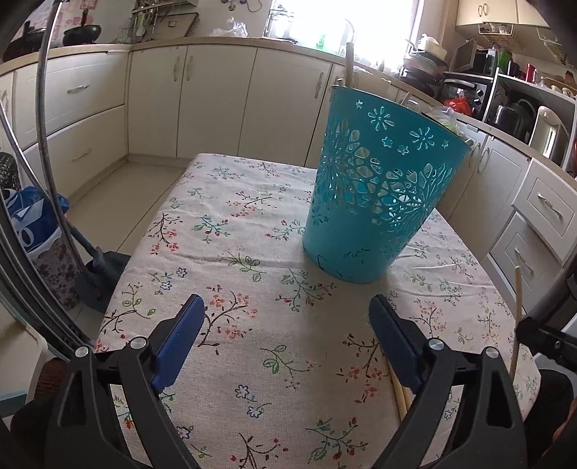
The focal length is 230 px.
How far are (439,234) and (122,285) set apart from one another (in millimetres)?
455

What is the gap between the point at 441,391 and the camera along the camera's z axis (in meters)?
0.040

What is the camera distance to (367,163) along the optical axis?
14.3cm

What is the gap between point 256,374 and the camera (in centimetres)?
12.2

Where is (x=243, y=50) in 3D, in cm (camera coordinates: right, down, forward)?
(-21.3, -89.2, 80.6)

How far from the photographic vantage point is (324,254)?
208 mm

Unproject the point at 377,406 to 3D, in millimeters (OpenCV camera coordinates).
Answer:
(63, 121, 114)

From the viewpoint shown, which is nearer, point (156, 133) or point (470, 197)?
point (470, 197)

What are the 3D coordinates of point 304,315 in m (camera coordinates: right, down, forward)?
(0.012, 0.064, 0.170)

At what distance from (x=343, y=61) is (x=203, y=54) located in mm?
700

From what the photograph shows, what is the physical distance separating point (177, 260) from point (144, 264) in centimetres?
3.0

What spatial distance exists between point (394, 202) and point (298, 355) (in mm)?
128

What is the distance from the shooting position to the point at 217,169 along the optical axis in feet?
1.069

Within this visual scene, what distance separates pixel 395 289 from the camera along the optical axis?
0.707 ft

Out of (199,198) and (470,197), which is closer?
(199,198)

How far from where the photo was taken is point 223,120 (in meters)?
1.042

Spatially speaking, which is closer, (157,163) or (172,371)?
(172,371)

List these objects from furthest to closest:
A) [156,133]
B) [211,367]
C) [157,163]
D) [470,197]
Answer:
[157,163] → [156,133] → [470,197] → [211,367]

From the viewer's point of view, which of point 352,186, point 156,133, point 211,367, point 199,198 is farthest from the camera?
point 156,133

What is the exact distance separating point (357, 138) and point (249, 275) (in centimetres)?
13.8

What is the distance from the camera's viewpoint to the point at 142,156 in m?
1.138

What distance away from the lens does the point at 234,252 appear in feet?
0.667

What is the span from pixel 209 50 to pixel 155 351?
49.25 inches
